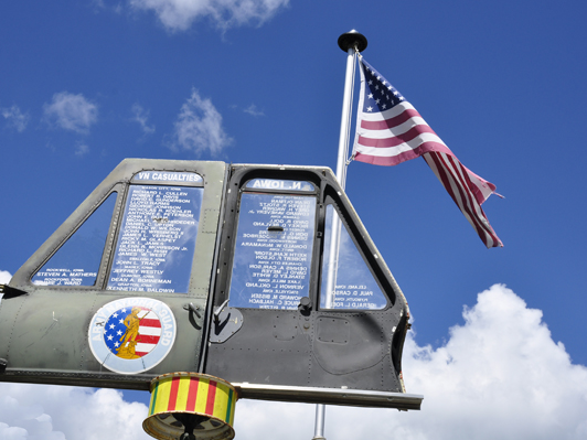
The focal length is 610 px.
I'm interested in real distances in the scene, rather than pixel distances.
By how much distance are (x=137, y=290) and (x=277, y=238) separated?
1.84 metres

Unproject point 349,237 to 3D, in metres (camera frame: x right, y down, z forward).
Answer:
(0.71, 0.22, 7.73)

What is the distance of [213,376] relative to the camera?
6.51 metres

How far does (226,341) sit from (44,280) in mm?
2391

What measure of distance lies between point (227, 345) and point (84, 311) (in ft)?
5.71

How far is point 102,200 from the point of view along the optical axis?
800 centimetres

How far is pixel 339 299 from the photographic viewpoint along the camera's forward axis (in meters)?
7.49

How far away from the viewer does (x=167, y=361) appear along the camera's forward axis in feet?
22.7

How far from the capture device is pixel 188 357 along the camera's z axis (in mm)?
6917

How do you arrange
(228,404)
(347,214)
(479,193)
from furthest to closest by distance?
(479,193) > (347,214) > (228,404)

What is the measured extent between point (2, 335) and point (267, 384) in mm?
3145

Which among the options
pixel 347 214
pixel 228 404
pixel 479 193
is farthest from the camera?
pixel 479 193

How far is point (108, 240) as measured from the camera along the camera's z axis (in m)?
7.66

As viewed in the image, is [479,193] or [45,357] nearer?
[45,357]

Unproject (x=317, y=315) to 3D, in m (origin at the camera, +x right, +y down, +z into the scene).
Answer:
(0.28, 1.15, 7.27)

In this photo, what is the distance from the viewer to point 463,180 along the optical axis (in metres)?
11.2

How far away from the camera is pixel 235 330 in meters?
7.21

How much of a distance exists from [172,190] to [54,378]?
2.70 metres

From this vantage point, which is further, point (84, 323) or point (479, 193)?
point (479, 193)

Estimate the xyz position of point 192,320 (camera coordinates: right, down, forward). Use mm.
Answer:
(-1175, 1169, 7081)

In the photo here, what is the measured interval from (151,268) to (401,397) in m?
3.33

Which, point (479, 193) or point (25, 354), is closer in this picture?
point (25, 354)

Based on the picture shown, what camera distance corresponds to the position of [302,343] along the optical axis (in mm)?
7089
